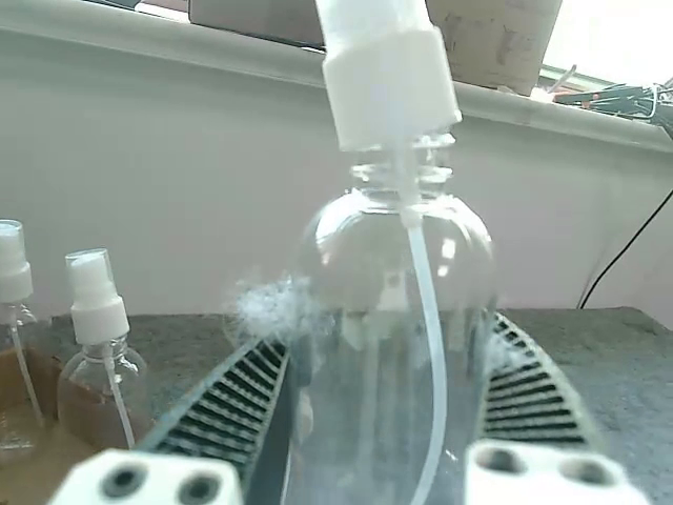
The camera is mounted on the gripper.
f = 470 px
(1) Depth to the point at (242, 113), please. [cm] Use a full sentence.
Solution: The camera is separated from the point at (242, 113) by 43.3 centimetres.
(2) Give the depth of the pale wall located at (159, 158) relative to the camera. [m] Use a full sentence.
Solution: Measured from the camera, the pale wall located at (159, 158) is 0.422 metres away.
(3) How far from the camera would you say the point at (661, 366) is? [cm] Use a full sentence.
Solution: Seen from the camera, the point at (661, 366) lies at a depth of 55.0 centimetres.
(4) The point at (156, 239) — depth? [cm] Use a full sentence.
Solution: From where the picture was taken, the point at (156, 239) is about 44.5 centimetres away.
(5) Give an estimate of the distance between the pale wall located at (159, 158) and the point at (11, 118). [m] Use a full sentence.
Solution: The actual distance between the pale wall located at (159, 158) and the point at (11, 118) is close to 0.113 metres.
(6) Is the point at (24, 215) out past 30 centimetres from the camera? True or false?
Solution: true
